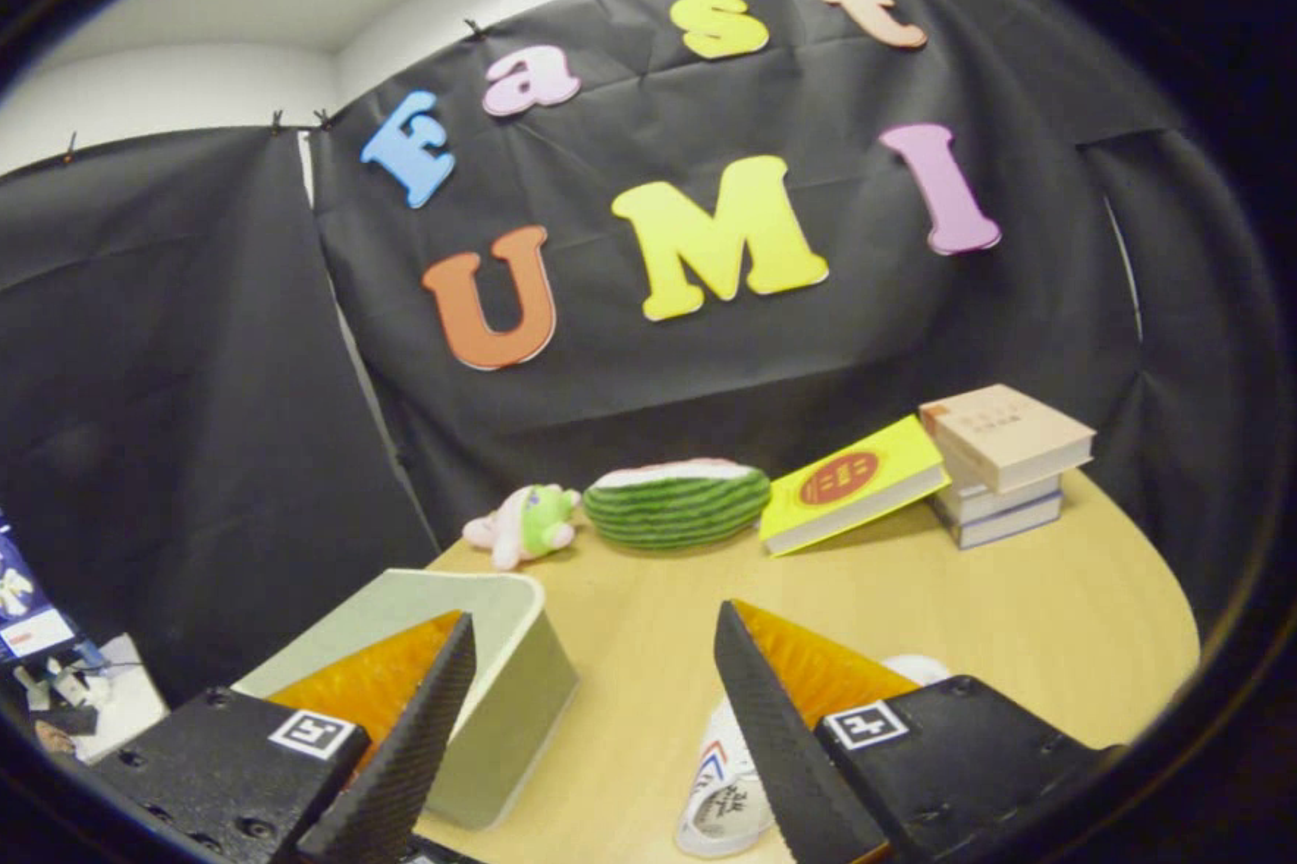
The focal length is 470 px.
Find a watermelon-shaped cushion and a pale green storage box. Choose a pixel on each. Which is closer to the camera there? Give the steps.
Watermelon-shaped cushion: pixel (677, 502), depth ≈ 66.0 cm
Pale green storage box: pixel (498, 674), depth ≈ 33.4 cm
Comparison: 33.4 < 66.0
Answer: pale green storage box
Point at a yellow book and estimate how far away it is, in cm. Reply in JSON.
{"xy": [853, 480], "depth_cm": 59.3}
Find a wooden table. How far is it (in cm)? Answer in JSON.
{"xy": [951, 615], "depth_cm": 35.0}
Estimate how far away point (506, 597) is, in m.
0.419
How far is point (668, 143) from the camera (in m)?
0.785
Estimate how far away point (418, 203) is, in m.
0.989
